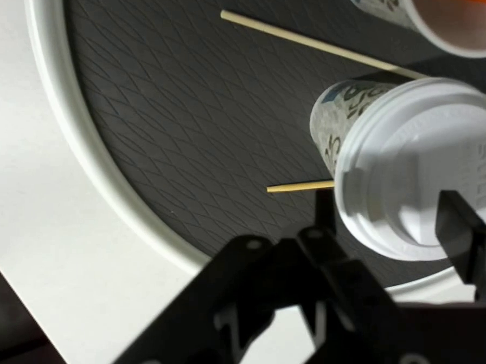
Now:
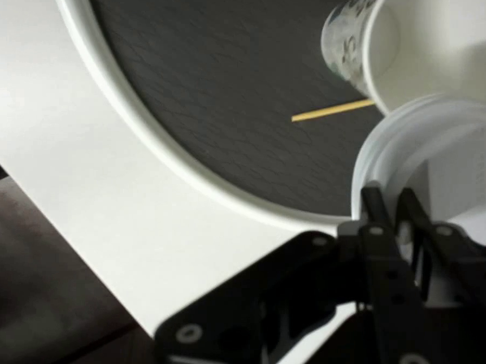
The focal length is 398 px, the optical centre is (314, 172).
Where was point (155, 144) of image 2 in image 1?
[117, 200]
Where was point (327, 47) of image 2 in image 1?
[315, 126]
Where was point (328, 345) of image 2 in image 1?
on the gripper
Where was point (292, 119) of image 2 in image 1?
[267, 190]
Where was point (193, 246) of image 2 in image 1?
[144, 300]
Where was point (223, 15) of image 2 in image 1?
[210, 80]
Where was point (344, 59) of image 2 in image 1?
[327, 154]
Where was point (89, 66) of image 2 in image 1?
[56, 114]
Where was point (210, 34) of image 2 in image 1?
[193, 96]
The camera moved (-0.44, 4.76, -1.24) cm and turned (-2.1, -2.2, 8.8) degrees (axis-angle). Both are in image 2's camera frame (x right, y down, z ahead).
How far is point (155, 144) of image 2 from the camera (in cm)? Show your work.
Same point in image 1: (117, 200)
Lens distortion: small
Corrected for the turn = (117, 200) rotated by (2.1, 2.2, -8.8) degrees = (142, 213)
Shift in y = 213 − 144 = 69 px
Pixels from centre = 213 − 172 = 41 px
Depth = (focal length × move down − pixels from centre × move ahead) ÷ shift = (398 × 4.76 − 41 × (-1.24)) ÷ 69 = (1894.48 − (-50.84)) ÷ 69 = 1945.32 ÷ 69 = 28.2 cm
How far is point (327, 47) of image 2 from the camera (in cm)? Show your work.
Same point in image 1: (315, 126)
Lens distortion: small
Corrected for the turn = (315, 126) rotated by (2.1, 2.2, -8.8) degrees = (322, 110)
Shift in y = 110 − 47 = 63 px
Pixels from centre = 110 − 172 = -62 px
Depth = (focal length × move down − pixels from centre × move ahead) ÷ shift = (398 × 4.76 − (-62) × (-1.24)) ÷ 63 = (1894.48 − 76.88) ÷ 63 = 1817.6 ÷ 63 = 28.9 cm
